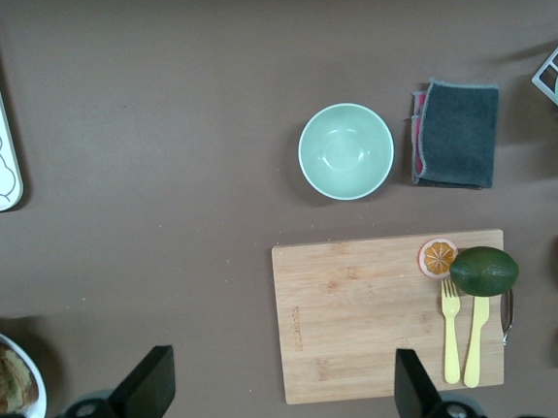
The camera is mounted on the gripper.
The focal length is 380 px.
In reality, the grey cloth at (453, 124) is 11.3 cm wide.
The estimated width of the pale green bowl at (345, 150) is 11.9 cm.
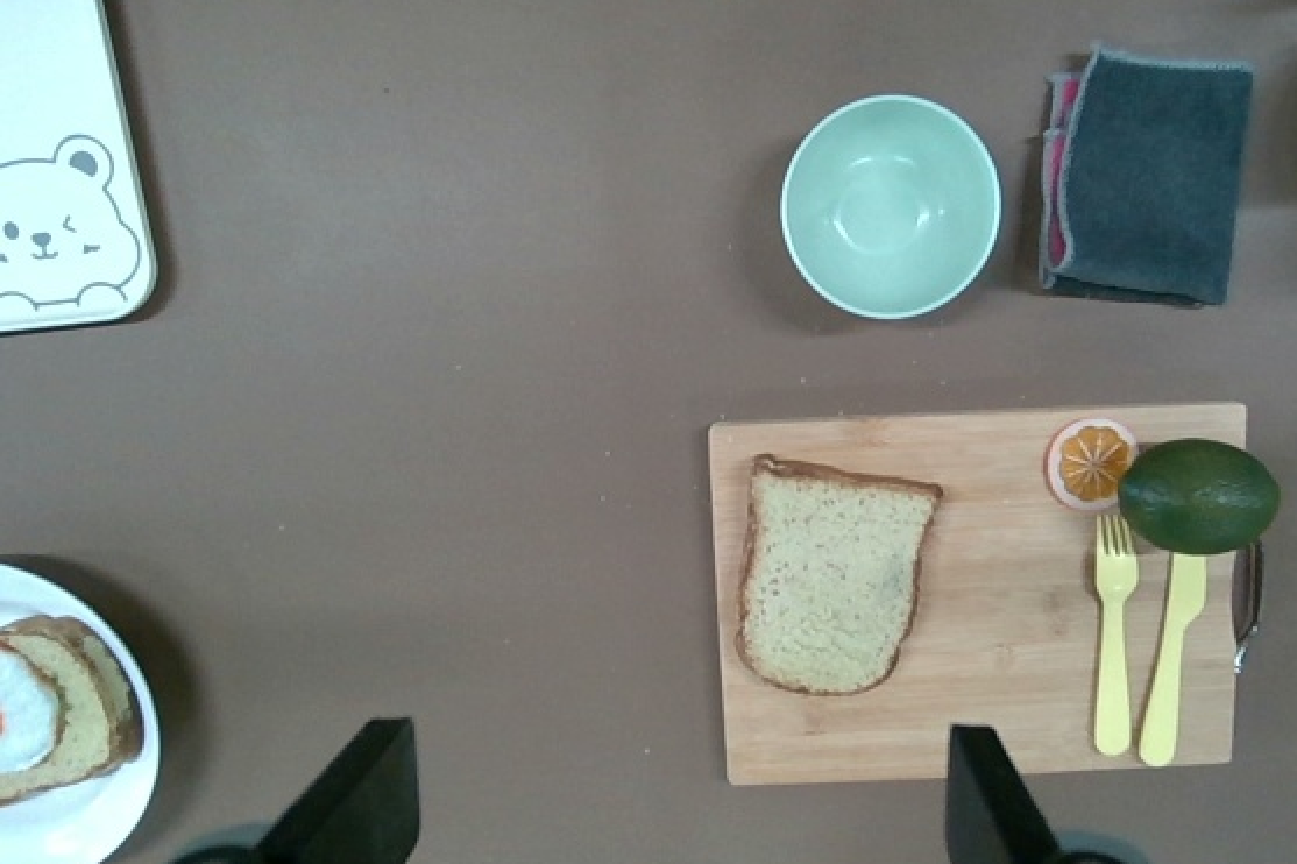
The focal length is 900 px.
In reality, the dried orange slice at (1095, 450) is 4.6 cm wide.
